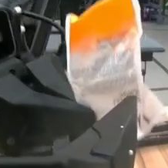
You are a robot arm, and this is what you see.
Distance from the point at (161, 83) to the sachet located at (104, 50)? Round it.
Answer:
roughly 309 cm
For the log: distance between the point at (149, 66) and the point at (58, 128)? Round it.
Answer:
Straight line: 361 cm.
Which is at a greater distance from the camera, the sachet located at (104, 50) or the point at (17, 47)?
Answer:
The point at (17, 47) is the more distant one.
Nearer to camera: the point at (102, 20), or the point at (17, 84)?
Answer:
The nearer one is the point at (102, 20).
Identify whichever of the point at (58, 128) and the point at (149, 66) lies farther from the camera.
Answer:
That's the point at (149, 66).
